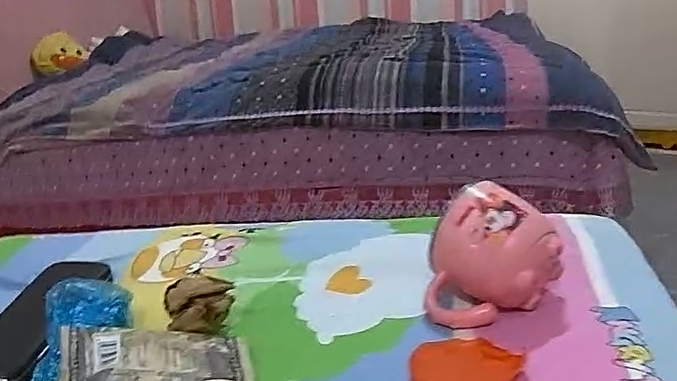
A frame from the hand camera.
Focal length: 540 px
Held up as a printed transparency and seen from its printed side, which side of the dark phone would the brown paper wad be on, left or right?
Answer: Right.
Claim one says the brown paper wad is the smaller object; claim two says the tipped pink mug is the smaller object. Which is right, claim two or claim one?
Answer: Claim one.
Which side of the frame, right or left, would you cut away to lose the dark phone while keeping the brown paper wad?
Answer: Left.
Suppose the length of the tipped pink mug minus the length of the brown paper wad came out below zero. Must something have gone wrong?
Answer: Yes.
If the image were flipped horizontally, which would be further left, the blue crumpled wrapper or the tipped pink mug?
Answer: The tipped pink mug.
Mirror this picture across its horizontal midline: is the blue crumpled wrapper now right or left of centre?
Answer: Left.
